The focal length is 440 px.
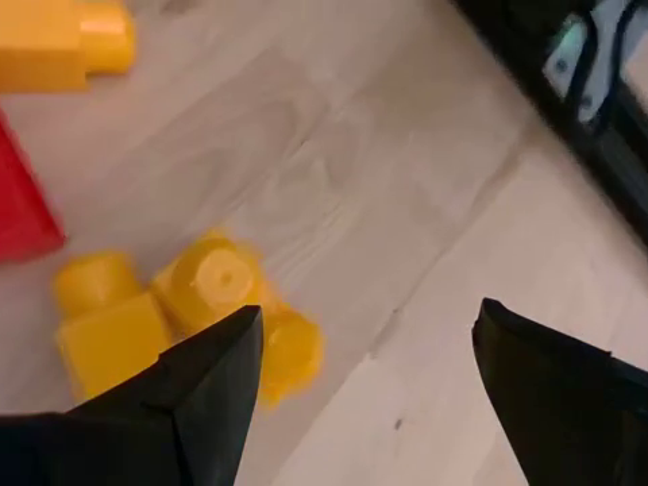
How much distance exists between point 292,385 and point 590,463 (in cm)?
10.6

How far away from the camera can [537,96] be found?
302 mm

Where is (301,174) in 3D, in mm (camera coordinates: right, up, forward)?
(-11, 34, 221)

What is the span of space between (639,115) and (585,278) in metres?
0.144

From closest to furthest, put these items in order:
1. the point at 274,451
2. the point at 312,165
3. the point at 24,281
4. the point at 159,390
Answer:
the point at 159,390 → the point at 24,281 → the point at 274,451 → the point at 312,165

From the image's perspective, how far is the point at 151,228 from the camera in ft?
0.608

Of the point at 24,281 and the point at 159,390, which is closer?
the point at 159,390

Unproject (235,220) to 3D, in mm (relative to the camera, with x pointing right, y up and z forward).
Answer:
(-41, 10, 202)

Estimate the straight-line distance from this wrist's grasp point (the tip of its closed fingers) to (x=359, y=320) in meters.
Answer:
0.113

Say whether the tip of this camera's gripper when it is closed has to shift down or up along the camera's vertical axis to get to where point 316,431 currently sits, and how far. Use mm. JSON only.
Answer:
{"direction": "down", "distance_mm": 68}

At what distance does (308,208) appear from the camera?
21.9cm

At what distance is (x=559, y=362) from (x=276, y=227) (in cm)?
15.3

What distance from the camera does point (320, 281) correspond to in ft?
0.703

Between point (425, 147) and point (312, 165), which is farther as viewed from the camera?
point (425, 147)

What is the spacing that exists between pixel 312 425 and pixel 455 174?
16.6cm

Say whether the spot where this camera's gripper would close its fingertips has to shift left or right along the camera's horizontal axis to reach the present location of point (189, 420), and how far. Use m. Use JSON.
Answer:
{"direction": "left", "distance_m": 0.030}

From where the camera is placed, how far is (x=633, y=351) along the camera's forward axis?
0.312m

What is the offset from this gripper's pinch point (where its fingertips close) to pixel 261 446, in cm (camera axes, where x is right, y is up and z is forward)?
(-3.8, -6.9, 8.0)

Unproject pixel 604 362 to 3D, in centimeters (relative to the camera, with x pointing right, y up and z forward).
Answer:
(4.7, -2.0, 7.3)

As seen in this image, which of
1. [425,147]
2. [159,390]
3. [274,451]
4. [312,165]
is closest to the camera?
[159,390]

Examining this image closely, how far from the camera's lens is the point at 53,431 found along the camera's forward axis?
0.113ft

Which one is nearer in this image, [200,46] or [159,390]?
[159,390]

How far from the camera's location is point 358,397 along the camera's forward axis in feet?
0.699

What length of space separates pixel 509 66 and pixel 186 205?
9.50 inches

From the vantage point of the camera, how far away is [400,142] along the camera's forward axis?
25.2cm

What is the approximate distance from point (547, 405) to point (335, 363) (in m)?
0.146

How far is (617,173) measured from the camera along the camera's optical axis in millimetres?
316
